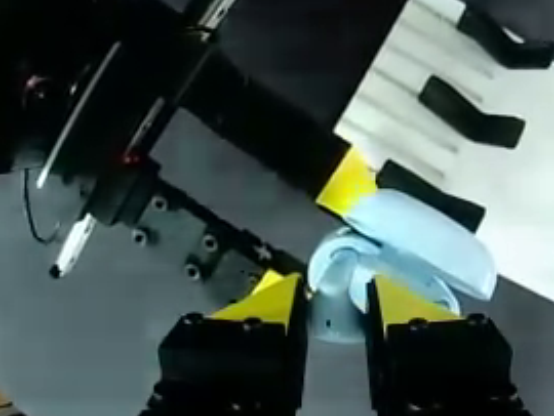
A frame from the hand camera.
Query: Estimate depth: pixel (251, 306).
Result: I'd say 0.100 metres.
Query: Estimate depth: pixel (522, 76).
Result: I'd say 0.262 metres.
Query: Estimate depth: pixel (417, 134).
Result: I'd say 0.271 metres.
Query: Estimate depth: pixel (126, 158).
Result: I'd say 0.135 metres.
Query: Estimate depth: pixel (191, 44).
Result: I'd say 0.120 metres.
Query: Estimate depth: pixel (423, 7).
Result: I'd say 0.265 metres.
